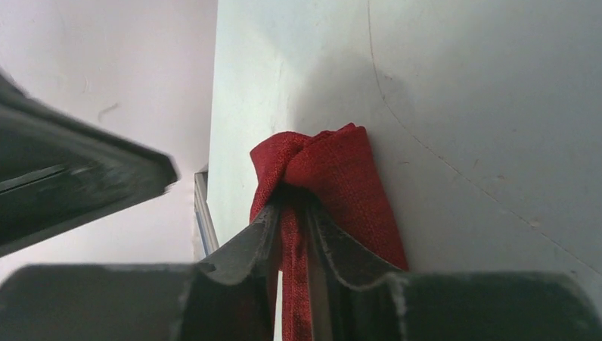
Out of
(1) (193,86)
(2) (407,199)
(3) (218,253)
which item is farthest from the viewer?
(1) (193,86)

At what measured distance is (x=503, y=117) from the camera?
2.99 inches

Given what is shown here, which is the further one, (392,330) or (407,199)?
(407,199)

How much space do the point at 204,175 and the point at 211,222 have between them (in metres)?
0.105

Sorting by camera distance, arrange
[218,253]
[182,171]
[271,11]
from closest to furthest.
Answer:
[218,253] < [271,11] < [182,171]

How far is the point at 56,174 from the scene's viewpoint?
12.6cm

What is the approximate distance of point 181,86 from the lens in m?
0.423

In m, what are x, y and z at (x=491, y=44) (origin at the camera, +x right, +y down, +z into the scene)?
(0.045, -0.030, 0.077)

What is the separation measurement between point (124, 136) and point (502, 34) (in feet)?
1.528

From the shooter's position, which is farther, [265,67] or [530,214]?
[265,67]

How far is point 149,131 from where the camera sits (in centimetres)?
45.0

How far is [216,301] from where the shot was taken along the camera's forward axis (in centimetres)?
4.2

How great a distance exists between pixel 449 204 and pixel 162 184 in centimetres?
10.9

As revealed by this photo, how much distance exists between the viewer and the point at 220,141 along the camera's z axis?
13.74 inches

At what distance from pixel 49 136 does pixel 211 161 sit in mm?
284

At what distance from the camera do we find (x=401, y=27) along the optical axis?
0.333 ft

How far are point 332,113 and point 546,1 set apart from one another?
8.5cm

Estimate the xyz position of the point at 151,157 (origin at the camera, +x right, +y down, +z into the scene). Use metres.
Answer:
(-0.064, -0.006, 0.138)

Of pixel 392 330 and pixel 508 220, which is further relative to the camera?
pixel 508 220

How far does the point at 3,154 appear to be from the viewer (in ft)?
0.396

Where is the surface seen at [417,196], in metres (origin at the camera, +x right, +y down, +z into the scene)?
(0.036, 0.008, 0.103)

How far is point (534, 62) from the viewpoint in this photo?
6.9 cm

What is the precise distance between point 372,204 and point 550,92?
0.061m
